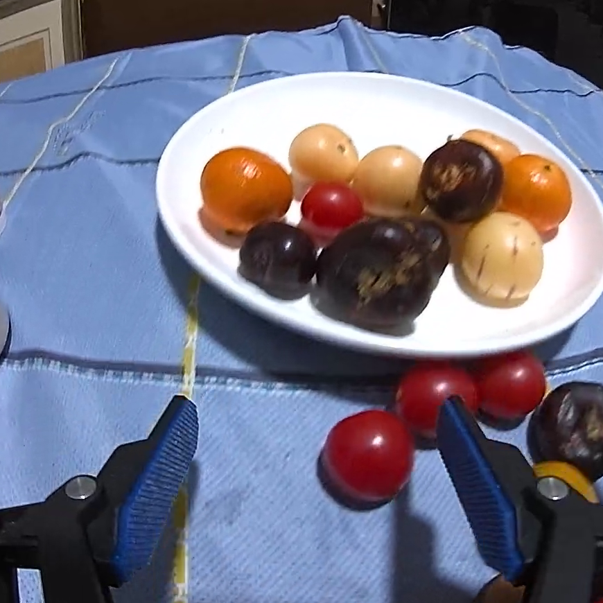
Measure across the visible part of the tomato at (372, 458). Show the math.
Real size ≈ 3.1 cm
Opposite edges: (319, 458), (414, 458)
Size in the image = 414 - 319 = 95 px
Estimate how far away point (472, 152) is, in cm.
18.1
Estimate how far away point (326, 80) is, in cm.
29.4
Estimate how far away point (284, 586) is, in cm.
11.8
